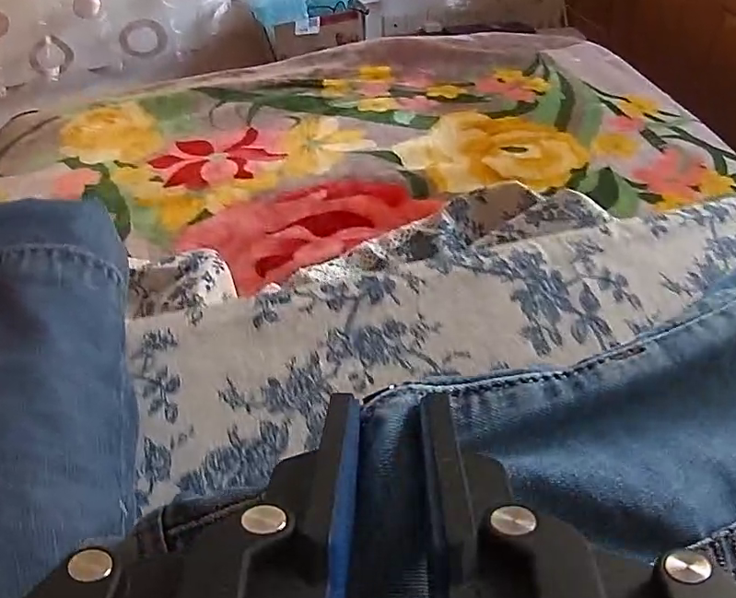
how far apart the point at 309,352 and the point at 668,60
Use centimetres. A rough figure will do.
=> About 168 centimetres
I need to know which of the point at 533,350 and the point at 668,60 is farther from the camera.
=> The point at 668,60
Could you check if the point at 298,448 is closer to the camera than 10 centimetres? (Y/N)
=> N
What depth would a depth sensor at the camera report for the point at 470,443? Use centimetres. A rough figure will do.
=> About 15 centimetres
